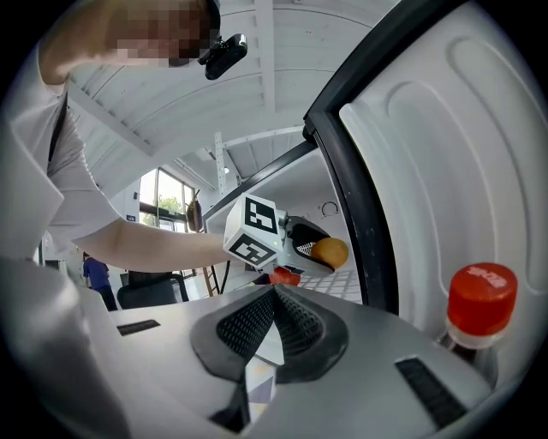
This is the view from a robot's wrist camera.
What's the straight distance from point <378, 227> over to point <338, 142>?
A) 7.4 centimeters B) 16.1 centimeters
A
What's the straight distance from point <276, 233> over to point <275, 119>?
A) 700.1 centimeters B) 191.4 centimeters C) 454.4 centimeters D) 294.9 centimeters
B
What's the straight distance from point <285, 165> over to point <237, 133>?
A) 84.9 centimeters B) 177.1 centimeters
B
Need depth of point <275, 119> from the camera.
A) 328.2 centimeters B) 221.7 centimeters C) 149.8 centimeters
C
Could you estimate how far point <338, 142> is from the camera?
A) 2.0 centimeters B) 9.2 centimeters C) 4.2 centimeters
B
